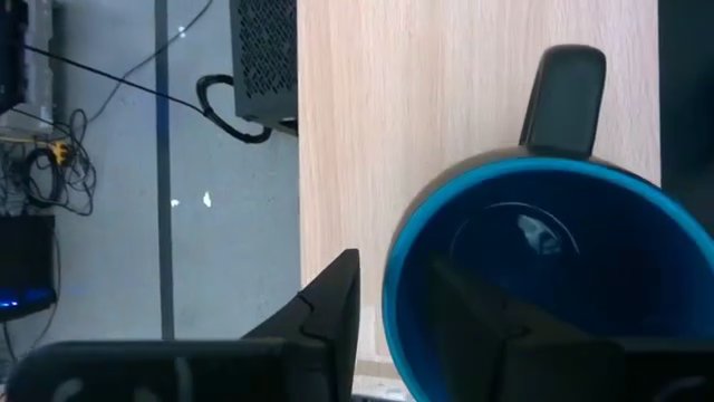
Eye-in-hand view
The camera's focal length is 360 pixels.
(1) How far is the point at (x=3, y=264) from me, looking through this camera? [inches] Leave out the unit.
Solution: 63.3
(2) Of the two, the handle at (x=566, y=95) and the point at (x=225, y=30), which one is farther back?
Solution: point at (x=225, y=30)
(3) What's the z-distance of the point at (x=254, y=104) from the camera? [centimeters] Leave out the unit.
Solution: 73.1
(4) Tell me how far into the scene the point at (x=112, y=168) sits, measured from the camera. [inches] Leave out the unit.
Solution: 63.1
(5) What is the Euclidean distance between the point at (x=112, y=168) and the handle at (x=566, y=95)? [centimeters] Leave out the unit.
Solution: 190.6
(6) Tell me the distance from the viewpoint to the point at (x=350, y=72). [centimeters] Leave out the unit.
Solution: 22.3
